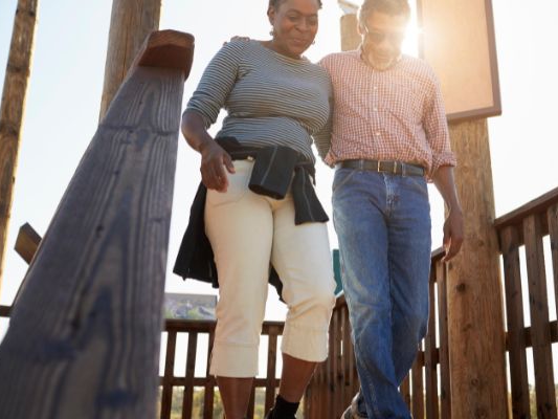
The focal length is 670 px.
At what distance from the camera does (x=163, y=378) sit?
551 cm

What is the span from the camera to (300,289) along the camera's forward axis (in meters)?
2.04

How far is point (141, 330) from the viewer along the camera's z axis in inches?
22.2

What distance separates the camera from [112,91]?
316 centimetres

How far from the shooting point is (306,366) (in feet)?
6.70

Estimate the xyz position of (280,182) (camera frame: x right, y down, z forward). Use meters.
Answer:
(0.00, -0.08, 2.00)

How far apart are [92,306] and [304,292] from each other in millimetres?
1478

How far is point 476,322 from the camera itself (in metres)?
3.17

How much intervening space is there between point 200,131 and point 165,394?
12.9 ft

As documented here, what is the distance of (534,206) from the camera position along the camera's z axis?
293 cm

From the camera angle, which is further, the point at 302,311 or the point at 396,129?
the point at 396,129

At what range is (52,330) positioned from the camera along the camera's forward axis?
565mm

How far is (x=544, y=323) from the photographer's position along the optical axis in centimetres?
280

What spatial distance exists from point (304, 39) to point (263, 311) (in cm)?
98

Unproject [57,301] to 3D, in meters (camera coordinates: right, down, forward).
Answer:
(-0.20, 0.08, 0.60)

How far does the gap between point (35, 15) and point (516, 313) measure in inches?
166

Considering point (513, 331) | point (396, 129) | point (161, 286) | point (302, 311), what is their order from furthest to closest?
point (513, 331), point (396, 129), point (302, 311), point (161, 286)

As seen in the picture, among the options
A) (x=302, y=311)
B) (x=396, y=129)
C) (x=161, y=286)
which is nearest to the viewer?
(x=161, y=286)

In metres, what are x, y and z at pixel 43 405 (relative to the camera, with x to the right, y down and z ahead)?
(-0.18, 0.15, 0.50)

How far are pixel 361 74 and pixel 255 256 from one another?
972mm

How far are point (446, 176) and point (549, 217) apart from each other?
0.56 metres

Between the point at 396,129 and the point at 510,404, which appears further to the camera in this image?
the point at 510,404

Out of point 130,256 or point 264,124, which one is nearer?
point 130,256
